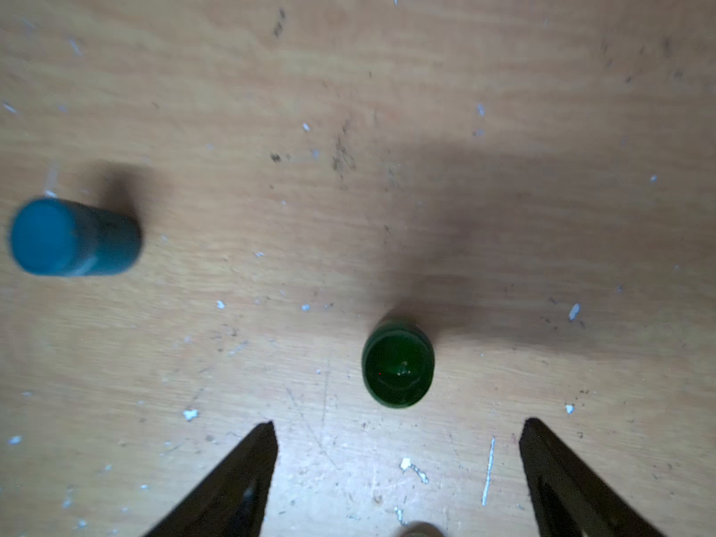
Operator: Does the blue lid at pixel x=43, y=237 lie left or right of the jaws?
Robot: Left.
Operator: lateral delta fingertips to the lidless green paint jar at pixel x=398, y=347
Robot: About 3mm right, I think.
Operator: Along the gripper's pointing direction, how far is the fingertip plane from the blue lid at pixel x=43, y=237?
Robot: 59mm in the pointing direction.
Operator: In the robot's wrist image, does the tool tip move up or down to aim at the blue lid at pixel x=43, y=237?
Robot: It's up.
